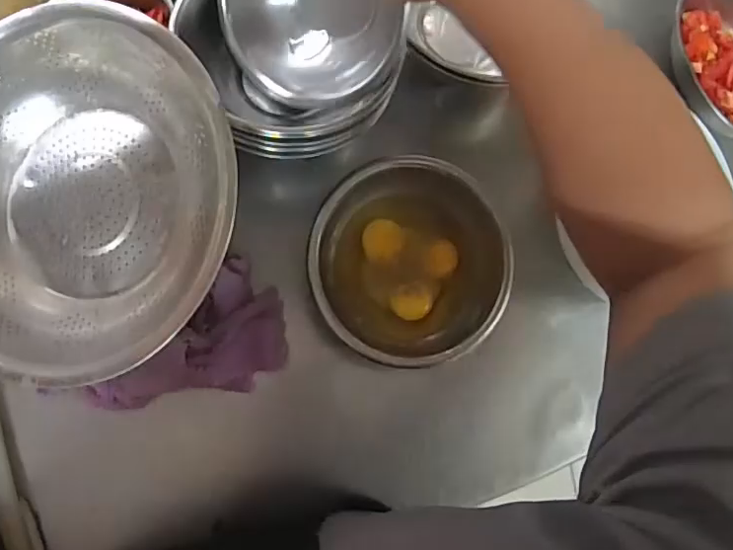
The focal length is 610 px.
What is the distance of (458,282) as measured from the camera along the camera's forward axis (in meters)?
0.484

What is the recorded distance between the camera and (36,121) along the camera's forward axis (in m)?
0.414

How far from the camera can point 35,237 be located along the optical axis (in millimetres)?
421

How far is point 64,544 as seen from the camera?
43.6 centimetres

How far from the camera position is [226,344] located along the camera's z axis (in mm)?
453

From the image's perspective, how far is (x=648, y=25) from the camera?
2.047 ft

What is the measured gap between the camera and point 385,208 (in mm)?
499

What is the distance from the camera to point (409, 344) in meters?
0.465

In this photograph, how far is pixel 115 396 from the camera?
16.28 inches
